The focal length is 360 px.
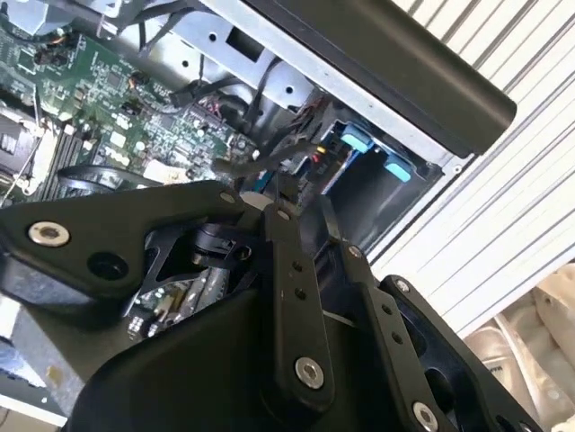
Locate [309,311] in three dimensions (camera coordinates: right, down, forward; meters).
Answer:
(0.005, 0.021, 0.078)

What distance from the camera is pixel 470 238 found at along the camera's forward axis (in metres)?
0.41

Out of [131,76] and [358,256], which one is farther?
[131,76]

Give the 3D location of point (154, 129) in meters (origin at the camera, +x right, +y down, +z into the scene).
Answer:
(-0.130, -0.085, 0.348)

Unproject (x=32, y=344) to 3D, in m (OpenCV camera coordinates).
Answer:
(-0.045, 0.023, 0.063)

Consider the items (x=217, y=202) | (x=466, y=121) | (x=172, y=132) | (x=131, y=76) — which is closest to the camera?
(x=217, y=202)

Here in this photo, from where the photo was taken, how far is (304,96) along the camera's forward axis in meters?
0.25

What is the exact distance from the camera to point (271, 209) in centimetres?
11.9

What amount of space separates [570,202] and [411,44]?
0.33 m

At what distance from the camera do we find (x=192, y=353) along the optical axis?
6.5 centimetres

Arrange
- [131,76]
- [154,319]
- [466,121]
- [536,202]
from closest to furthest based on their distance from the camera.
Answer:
[466,121]
[131,76]
[536,202]
[154,319]

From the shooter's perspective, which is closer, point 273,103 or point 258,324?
point 258,324

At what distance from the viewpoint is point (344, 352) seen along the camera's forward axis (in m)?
0.08

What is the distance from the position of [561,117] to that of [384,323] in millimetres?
370

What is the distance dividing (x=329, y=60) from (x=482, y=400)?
0.15 meters

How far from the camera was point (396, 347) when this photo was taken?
0.08 m

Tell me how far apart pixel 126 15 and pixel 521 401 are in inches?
27.38

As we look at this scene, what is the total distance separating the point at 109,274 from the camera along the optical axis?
7.1cm

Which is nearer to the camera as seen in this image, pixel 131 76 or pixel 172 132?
pixel 131 76

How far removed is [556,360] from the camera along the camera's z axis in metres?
0.60

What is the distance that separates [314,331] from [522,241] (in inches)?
16.94

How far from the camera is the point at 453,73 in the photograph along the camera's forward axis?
0.577ft

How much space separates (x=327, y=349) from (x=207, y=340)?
0.94 inches
